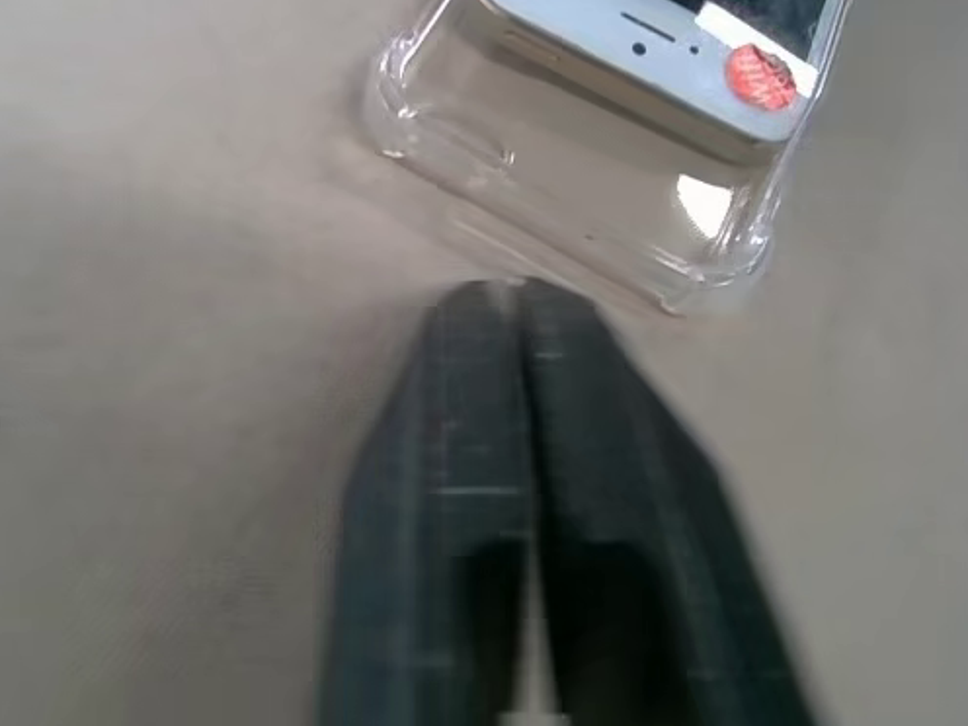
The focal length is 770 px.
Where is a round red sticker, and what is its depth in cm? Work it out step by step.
Location: (760, 79)
Opposite edges: (728, 61), (795, 97)
Span in the image = sqrt((795 - 728)^2 + (97 - 61)^2) = 76 px
Actual span: about 1.2 cm
Distance from the camera = focal length * actual span / span in the image = 770 * 1.2 / 76 = 12.2 cm
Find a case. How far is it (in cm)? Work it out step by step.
Location: (596, 201)
Opposite edges: (409, 27), (760, 268)
Span in the image = sqrt((760 - 409)^2 + (268 - 27)^2) = 426 px
Actual span: about 6.9 cm
Distance from the camera = focal length * actual span / span in the image = 770 * 6.9 / 426 = 12.5 cm
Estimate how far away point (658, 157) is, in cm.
11.9
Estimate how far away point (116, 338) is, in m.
0.103
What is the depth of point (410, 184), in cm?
12.0
